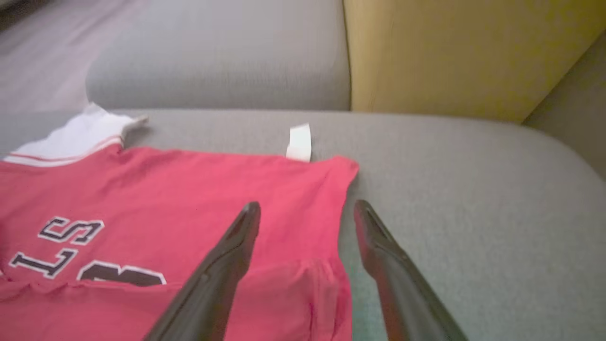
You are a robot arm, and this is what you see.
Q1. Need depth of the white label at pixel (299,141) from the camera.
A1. The scene depth at the white label at pixel (299,141) is 26.5 centimeters.

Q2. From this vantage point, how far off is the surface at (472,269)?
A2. The estimated depth of the surface at (472,269) from the camera is 18.2 centimeters.

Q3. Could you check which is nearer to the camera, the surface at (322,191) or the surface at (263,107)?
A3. Between the surface at (322,191) and the surface at (263,107), the lens is nearest to the surface at (322,191).

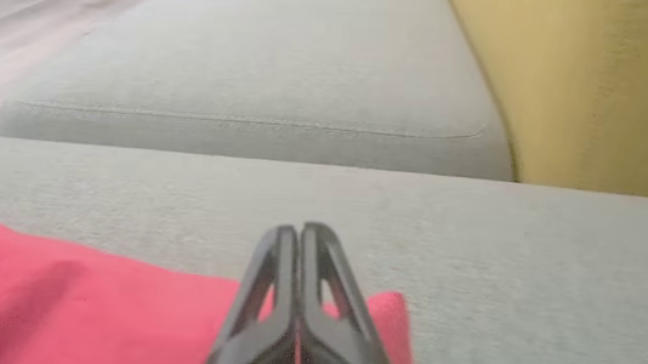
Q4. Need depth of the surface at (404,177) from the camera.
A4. The scene depth at the surface at (404,177) is 41.4 centimeters.

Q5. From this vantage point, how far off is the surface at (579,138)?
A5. The estimated depth of the surface at (579,138) from the camera is 53.2 centimeters.

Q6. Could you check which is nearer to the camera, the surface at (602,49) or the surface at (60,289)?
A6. Between the surface at (602,49) and the surface at (60,289), the lens is nearest to the surface at (60,289).

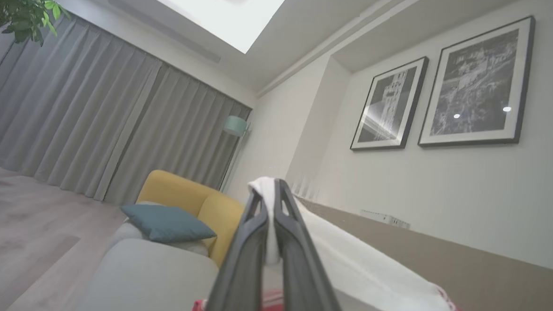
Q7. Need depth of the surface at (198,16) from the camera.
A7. The scene depth at the surface at (198,16) is 260.7 centimeters.

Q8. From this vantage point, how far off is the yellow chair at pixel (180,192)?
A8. The estimated depth of the yellow chair at pixel (180,192) from the camera is 244.6 centimeters.

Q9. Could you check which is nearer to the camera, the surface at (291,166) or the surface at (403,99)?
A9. Between the surface at (291,166) and the surface at (403,99), the lens is nearest to the surface at (403,99).

